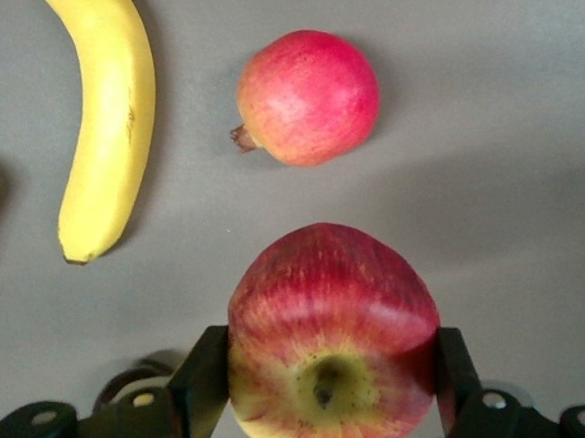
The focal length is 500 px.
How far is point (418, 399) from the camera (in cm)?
14.5
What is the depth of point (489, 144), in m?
0.331
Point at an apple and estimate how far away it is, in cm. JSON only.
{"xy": [335, 320], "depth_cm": 13.7}
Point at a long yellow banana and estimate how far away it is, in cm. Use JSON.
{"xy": [99, 17], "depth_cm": 27.6}
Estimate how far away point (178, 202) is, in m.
0.328
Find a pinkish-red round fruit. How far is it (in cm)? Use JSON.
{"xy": [309, 88], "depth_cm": 25.1}
